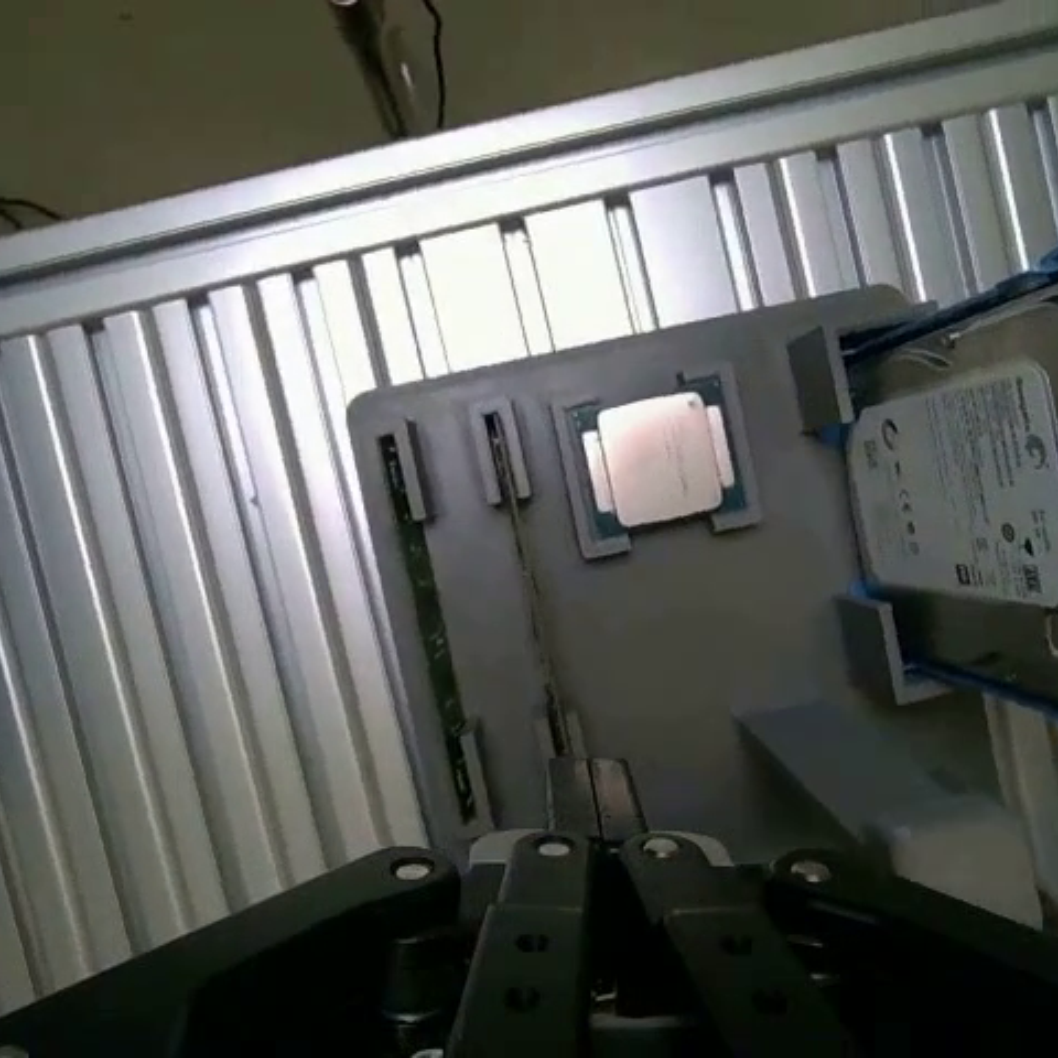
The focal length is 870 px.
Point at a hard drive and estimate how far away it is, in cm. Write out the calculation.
Position in the image: (997, 516)
Edges: (986, 315), (1052, 706)
Apparent size = √((1052 − 986)² + (706 − 315)²) = 397 px
Actual size ≈ 9.9 cm
Distance from the camera = focal length × actual size ÷ apparent size = 870 × 9.9 ÷ 397 = 21.7 cm
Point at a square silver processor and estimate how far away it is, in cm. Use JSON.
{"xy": [666, 463], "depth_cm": 30.1}
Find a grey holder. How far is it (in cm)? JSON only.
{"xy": [702, 638], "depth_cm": 31.7}
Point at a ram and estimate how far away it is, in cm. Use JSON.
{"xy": [433, 629], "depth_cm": 30.1}
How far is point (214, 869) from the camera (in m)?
0.327
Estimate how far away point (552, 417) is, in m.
0.307
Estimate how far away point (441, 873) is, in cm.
10.3
